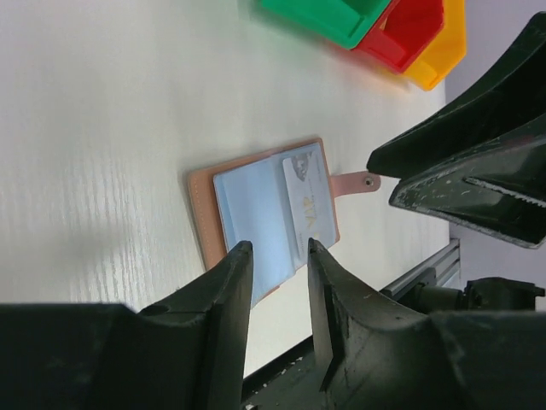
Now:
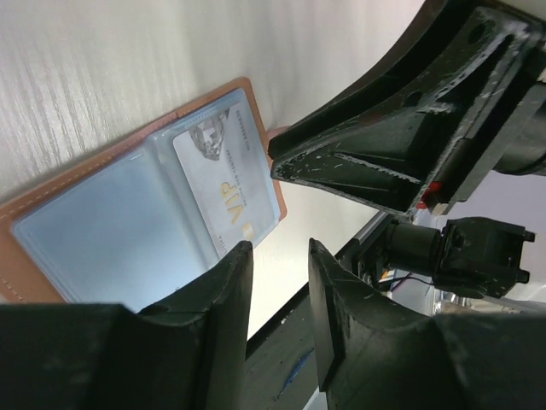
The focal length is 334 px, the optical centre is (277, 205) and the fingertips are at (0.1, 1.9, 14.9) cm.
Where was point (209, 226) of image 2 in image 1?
[295, 223]
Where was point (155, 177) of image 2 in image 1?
[272, 178]
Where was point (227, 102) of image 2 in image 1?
[310, 148]
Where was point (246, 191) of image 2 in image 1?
[317, 209]
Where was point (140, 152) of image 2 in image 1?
[267, 161]
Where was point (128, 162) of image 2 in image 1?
[262, 165]
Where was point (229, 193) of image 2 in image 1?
[307, 206]
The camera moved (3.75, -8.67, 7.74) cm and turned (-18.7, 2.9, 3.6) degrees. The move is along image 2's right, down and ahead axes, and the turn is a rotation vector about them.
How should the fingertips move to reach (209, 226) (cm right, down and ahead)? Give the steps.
Match in image 1: (295, 223)
Lens distortion: small
Corrected for the turn = (295, 223) rotated by (18.7, -2.9, -3.6) degrees = (276, 111)
Shift in y = 111 - 226 = -115 px
Pixels from centre = 111 - 205 = -94 px
Depth = (focal length * move down - pixels from centre * move ahead) / shift = (334 * (-8.67) - (-94) * 7.74) / (-115) = (-2895.78 - (-727.56)) / (-115) = -2168.22 / (-115) = 18.9 cm
Right of the camera = (x - centre x) * depth / focal length = (209 - 277) * 18.9 / 334 = -3.8 cm
Down from the camera = (y - centre y) * depth / focal length = (226 - 205) * 18.9 / 334 = 1.2 cm
Offset = (right, down, depth) - fingertips = (-3.8, 1.2, 18.9) - (0.1, 1.9, 14.9) = (-3.9, -0.7, 4.0) cm
If I closed now, would that point be between the fingertips? no
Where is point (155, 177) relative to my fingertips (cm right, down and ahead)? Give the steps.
Match in image 1: (272, 178)
Lens distortion: small
Corrected for the turn = (272, 178) rotated by (18.7, -2.9, -3.6) degrees = (248, 62)
Shift in y = 62 - 177 = -115 px
Pixels from centre = 62 - 205 = -143 px
Depth = (focal length * move down - pixels from centre * move ahead) / shift = (334 * (-8.67) - (-143) * 7.74) / (-115) = (-2895.78 - (-1106.82)) / (-115) = -1788.96 / (-115) = 15.6 cm
Right of the camera = (x - centre x) * depth / focal length = (155 - 277) * 15.6 / 334 = -5.7 cm
Down from the camera = (y - centre y) * depth / focal length = (177 - 205) * 15.6 / 334 = -1.3 cm
Offset = (right, down, depth) - fingertips = (-5.7, -1.3, 15.6) - (0.1, 1.9, 14.9) = (-5.8, -3.2, 0.7) cm
If I closed now, would that point be between the fingertips? no
